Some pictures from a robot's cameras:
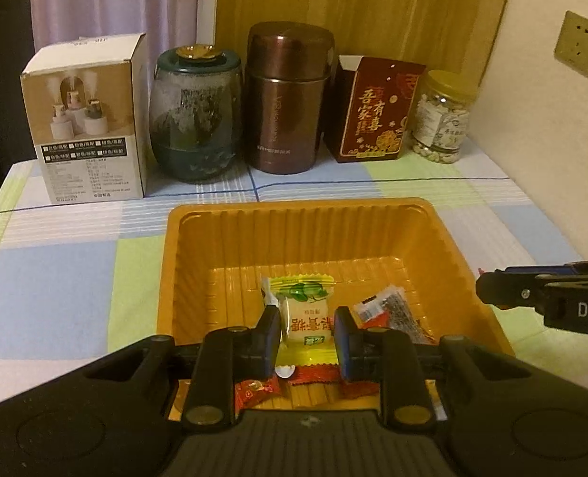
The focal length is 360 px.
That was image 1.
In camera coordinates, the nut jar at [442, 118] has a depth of 510 millimetres.
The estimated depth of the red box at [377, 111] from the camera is 474 millimetres.
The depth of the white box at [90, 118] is 326 millimetres.
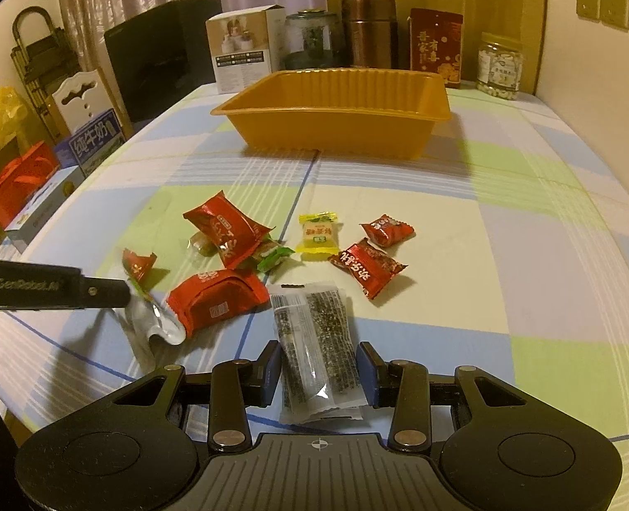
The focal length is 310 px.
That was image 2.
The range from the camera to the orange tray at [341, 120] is 302 millimetres.
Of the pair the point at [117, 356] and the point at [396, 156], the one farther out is the point at [396, 156].
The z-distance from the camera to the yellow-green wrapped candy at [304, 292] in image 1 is 165 millimetres.
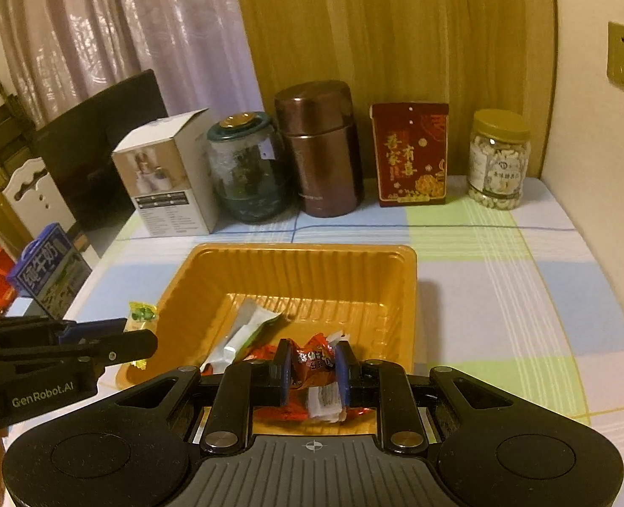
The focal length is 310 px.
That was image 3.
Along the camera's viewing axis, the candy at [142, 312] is 195 millimetres out.
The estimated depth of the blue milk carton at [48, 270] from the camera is 674 millimetres.
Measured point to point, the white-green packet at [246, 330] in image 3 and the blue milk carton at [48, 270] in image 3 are 771 millimetres apart.
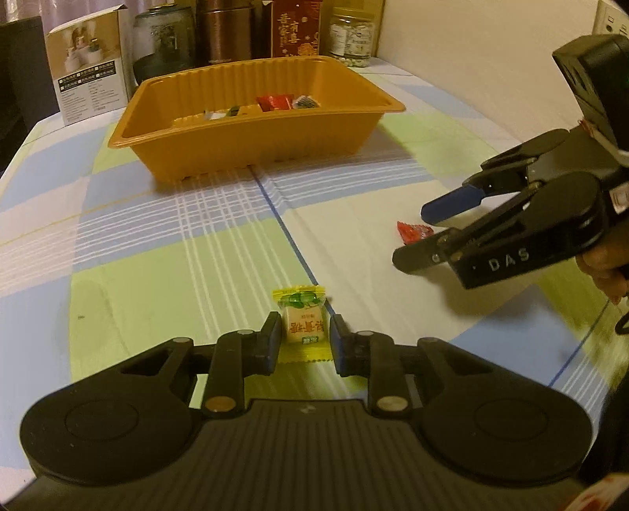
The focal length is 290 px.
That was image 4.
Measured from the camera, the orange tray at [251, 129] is 231 millimetres away.
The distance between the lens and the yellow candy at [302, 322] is 157 millimetres.
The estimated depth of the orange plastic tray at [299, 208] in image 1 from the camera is 346 millimetres.
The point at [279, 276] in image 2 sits 225 millimetres from the camera.
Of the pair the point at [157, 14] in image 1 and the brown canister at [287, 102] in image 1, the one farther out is the point at [157, 14] in image 1.
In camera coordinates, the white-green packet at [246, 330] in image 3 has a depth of 330 millimetres.
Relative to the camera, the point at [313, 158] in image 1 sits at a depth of 503 millimetres.
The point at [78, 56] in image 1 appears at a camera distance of 296 millimetres.
